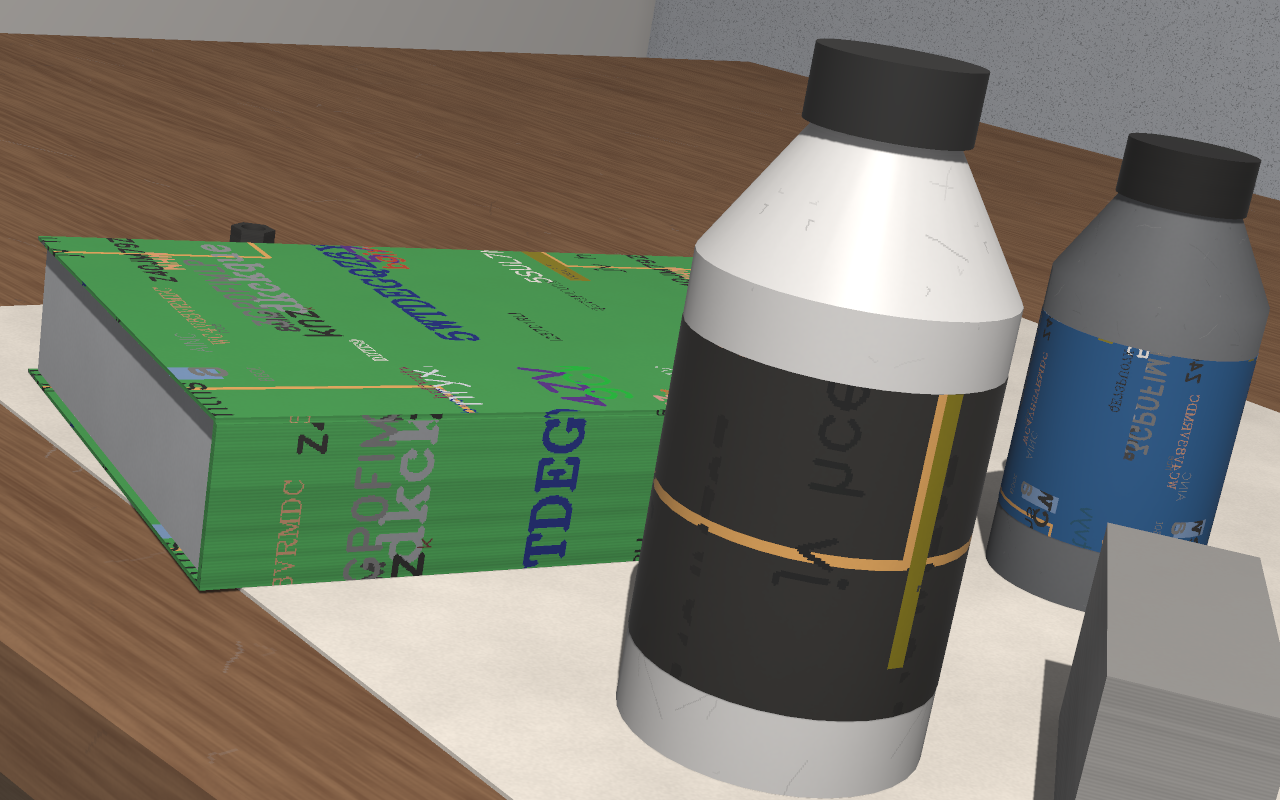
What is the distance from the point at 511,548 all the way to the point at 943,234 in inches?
5.32

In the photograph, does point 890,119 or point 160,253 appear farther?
point 160,253

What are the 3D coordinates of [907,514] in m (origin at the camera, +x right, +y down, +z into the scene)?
(0.045, 0.019, 0.319)

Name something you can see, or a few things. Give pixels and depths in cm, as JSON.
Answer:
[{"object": "bottle", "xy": [1135, 369], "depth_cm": 42.5}, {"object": "book", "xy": [365, 401], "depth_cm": 38.8}]

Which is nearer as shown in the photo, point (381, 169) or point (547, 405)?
point (547, 405)

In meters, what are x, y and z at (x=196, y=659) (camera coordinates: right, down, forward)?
(-0.081, 0.047, 0.346)

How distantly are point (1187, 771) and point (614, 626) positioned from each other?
0.425ft

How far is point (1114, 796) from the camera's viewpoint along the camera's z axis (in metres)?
0.301

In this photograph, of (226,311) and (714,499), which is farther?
(226,311)

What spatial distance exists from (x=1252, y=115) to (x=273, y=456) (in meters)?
3.209

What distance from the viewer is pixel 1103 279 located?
428 mm

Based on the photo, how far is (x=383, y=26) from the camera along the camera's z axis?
11.875 ft

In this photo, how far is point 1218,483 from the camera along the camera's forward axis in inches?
17.39

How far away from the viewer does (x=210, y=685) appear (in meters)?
0.337

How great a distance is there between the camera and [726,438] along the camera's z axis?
12.61 inches

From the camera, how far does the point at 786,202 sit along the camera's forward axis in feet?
1.041

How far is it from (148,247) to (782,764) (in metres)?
0.233

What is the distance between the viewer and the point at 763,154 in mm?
1031
